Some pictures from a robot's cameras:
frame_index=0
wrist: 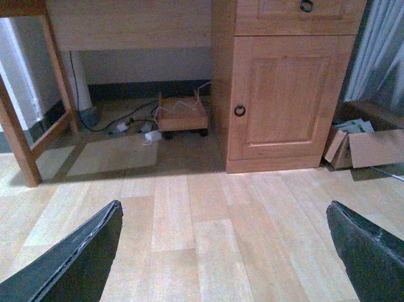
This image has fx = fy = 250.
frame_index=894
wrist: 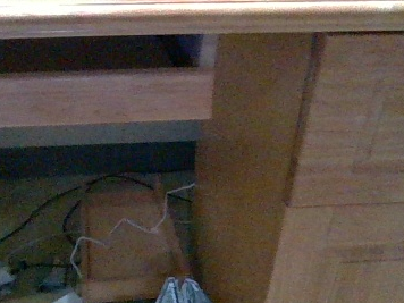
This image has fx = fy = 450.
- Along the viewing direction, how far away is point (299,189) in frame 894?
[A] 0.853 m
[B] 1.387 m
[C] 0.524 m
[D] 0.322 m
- C
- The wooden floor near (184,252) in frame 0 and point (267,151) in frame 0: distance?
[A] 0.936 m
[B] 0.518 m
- B
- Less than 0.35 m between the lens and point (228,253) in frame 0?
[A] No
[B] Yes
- A
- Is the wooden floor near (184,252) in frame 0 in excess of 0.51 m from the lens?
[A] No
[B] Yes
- B
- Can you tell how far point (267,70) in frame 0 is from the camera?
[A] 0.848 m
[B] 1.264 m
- A
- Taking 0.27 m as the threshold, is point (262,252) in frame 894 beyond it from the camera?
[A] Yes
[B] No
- A
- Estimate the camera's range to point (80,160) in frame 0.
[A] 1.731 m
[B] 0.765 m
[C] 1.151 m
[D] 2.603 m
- C
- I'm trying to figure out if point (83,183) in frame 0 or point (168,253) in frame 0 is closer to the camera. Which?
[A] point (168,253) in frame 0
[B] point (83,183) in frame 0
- A
